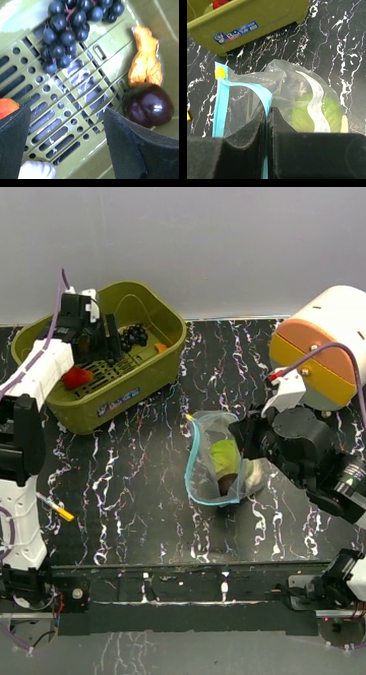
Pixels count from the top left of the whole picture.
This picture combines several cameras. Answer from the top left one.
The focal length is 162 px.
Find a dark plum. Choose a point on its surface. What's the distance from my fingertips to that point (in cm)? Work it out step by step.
Where the fingertips would meet: at (66, 111), depth: about 14.9 cm
Dark plum: at (148, 105), depth: about 20.1 cm
Forward = object depth - fingertip depth = 20.1 - 14.9 = 5.2 cm
Right of the fingertips: about 10.2 cm
Down from the fingertips: about 0.0 cm
Total distance = sqrt(forward^2 + right^2 + down^2) = sqrt(5.2^2 + 10.2^2 + 0.0^2) = 11.4 cm
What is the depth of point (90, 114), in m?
0.243
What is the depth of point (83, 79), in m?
0.236
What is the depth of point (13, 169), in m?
0.108
